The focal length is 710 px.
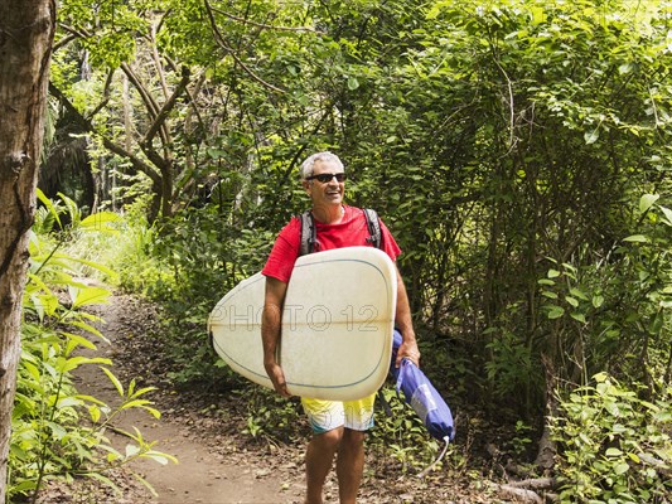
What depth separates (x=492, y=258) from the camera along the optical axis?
514cm

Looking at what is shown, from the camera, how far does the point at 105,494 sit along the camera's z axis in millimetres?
3806

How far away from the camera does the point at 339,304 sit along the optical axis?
125 inches

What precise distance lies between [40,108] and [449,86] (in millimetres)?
3728

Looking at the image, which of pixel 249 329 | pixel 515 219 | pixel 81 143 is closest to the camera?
pixel 249 329

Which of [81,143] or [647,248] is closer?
[647,248]

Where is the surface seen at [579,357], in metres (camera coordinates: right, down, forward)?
(1.50, 0.65, 4.41)

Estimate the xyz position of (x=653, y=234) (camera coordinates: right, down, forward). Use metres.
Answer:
(1.79, -0.10, 4.04)

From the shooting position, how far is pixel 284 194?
18.5ft

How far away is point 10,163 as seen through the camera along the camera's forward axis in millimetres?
1318

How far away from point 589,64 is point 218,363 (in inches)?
127

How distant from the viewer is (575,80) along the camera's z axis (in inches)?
168

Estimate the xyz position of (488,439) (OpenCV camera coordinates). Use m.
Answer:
(1.03, 1.27, 4.84)

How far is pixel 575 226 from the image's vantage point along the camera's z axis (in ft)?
14.8

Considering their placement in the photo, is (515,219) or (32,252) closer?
(32,252)

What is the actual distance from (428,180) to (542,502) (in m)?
2.20

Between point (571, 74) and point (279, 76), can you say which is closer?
point (571, 74)

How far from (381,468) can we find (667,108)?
2758 millimetres

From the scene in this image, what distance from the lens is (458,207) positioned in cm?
526

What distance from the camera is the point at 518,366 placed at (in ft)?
15.6

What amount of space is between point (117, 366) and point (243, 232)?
7.13 feet

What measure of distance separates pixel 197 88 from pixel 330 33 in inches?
170

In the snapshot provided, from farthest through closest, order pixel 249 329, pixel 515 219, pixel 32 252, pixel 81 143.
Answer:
pixel 81 143 → pixel 515 219 → pixel 249 329 → pixel 32 252
